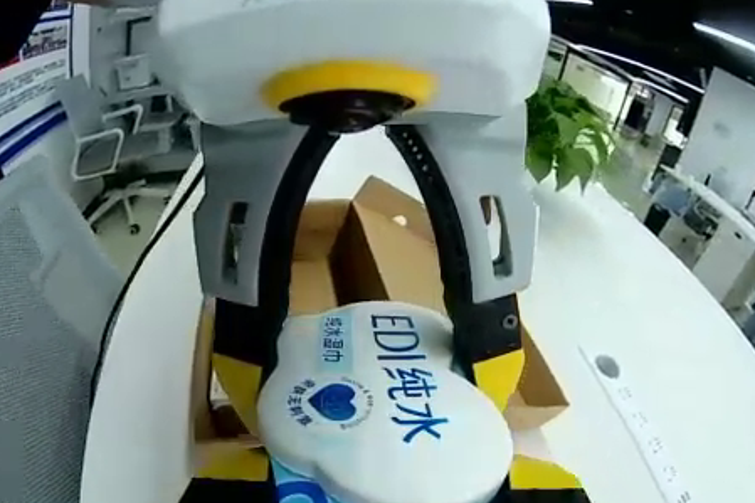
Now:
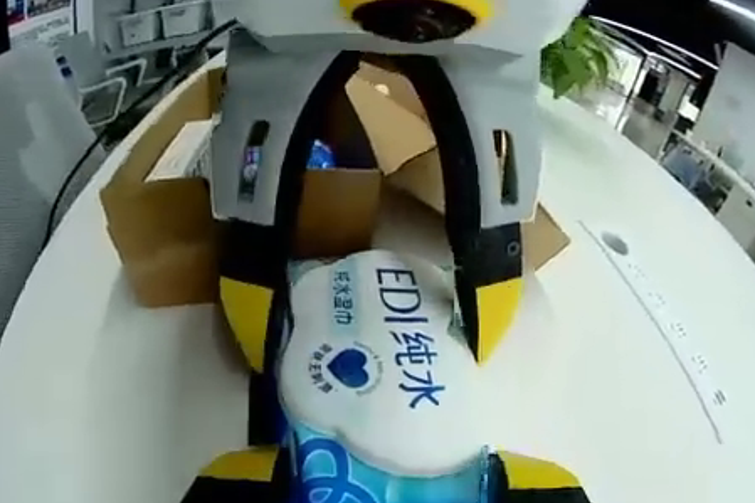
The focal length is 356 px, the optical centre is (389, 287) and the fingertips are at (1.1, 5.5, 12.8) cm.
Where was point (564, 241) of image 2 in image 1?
[561, 404]
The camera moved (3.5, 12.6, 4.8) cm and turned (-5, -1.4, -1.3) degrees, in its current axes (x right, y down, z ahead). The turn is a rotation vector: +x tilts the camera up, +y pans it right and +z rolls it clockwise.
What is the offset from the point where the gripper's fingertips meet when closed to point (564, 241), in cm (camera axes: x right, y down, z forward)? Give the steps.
Match in image 1: (561, 404)
Lens distortion: too large to triangulate
Depth ≈ 24.4 cm
Right of the camera ≈ 13.1 cm
Down from the camera ≈ -3.5 cm
From the fingertips = (right, down, depth) - fingertips = (13.1, -3.5, 24.4) - (1.1, 5.5, 12.8) = (12.0, -9.0, 11.6) cm
If I closed now, would that point be between the fingertips? no
